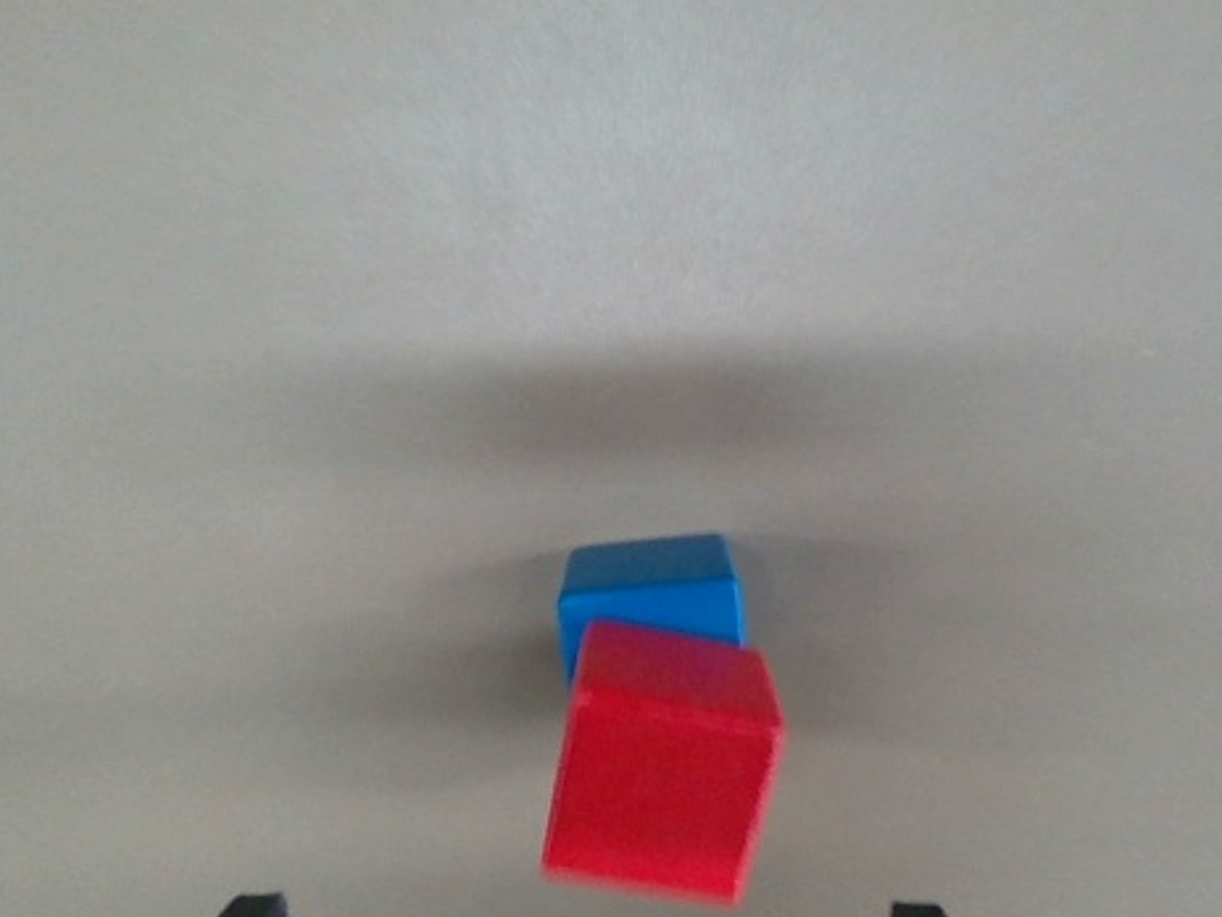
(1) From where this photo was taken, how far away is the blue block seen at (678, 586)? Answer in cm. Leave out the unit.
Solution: 28.8
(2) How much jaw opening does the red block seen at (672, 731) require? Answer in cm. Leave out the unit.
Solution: 5.0
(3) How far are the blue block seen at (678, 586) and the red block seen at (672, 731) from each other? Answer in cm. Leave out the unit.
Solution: 5.7
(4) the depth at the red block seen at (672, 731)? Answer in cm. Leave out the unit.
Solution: 24.1
